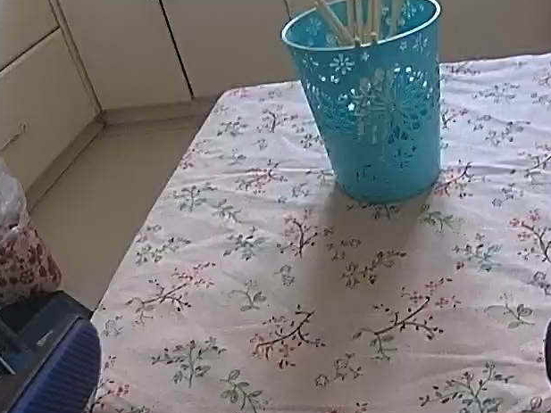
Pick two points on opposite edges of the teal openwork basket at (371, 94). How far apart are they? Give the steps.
Real size ≈ 10.7 cm
Opposite edges: (312, 112), (438, 91)
Apparent size = √((438 − 312)² + (112 − 91)²) = 128 px
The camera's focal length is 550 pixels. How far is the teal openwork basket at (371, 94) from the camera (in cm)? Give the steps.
Depth = focal length × real size / apparent size = 550 × 10.7 / 128 = 46.0 cm
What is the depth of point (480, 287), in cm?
38.5
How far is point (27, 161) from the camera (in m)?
1.417
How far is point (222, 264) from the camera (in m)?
0.468
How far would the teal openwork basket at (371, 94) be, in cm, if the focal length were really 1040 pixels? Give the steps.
Depth = focal length × real size / apparent size = 1040 × 10.7 / 128 = 86.9 cm
